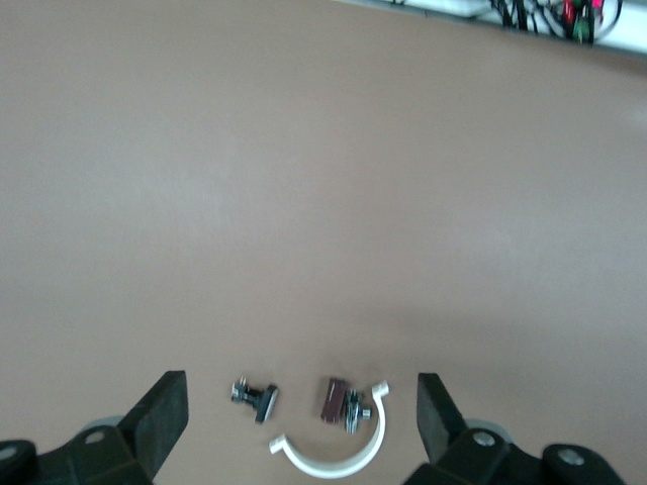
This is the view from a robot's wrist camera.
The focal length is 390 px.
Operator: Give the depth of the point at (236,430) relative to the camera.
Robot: 595 mm.
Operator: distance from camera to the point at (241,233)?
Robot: 596 mm.
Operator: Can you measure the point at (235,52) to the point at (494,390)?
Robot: 661 mm.
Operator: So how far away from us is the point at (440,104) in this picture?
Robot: 607 mm.
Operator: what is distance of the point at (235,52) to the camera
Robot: 595 mm.
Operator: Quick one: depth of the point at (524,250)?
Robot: 611 mm.
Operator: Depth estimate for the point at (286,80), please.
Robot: 598 mm.
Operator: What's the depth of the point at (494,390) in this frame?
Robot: 609 mm.
